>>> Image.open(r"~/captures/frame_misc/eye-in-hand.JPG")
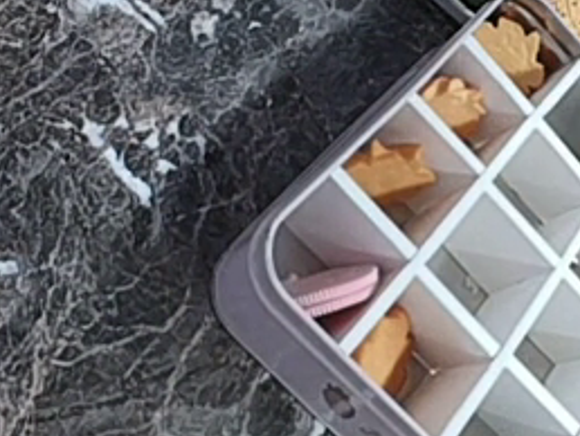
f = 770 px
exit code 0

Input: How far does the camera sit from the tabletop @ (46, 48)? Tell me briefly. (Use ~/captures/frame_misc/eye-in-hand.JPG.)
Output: Maybe 280 millimetres.
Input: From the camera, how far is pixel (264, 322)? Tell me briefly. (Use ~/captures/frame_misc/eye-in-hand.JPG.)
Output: About 246 millimetres.
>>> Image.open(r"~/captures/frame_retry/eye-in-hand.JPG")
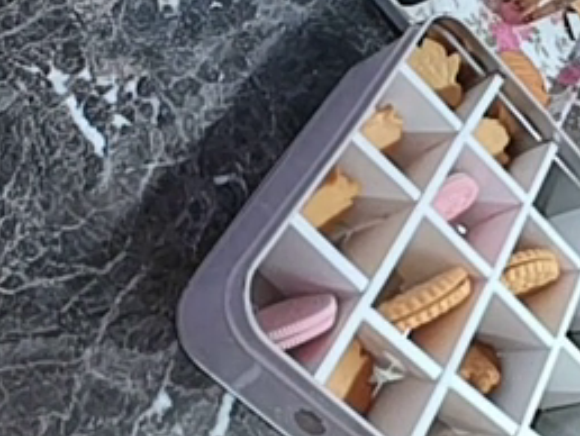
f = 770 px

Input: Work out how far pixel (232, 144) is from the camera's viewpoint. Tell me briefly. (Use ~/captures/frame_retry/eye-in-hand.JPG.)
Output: I'd say 324 millimetres.
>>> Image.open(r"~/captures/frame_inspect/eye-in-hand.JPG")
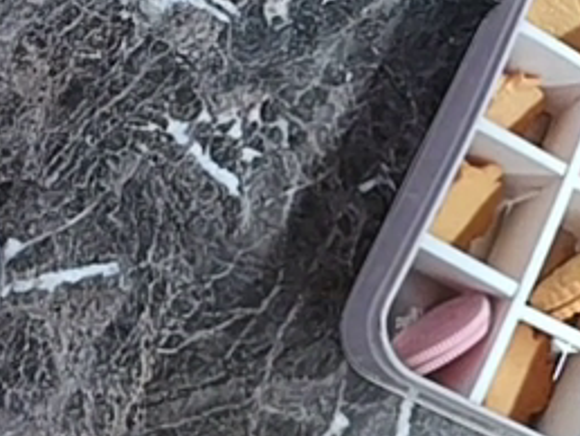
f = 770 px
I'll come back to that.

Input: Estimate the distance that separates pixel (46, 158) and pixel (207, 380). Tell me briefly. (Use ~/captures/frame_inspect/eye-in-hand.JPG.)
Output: About 103 millimetres.
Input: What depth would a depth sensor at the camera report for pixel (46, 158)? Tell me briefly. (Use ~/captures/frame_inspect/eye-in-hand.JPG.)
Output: Roughly 288 millimetres.
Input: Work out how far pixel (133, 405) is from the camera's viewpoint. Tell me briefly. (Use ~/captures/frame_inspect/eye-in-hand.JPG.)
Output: Roughly 279 millimetres from the viewpoint.
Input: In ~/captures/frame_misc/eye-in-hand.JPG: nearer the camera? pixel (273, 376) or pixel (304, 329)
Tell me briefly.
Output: Pixel (304, 329), it seems.
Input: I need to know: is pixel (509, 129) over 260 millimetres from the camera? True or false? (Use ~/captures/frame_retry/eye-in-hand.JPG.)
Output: true
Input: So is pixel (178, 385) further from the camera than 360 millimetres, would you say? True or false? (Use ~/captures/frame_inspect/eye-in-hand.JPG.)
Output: false
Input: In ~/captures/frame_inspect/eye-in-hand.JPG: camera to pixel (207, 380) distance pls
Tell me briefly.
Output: Roughly 284 millimetres.
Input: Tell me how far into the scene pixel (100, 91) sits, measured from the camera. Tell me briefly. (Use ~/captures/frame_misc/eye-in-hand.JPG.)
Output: 284 millimetres or so.
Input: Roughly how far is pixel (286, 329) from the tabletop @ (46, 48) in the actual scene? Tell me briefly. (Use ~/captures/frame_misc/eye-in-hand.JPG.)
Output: Looks like 140 millimetres.
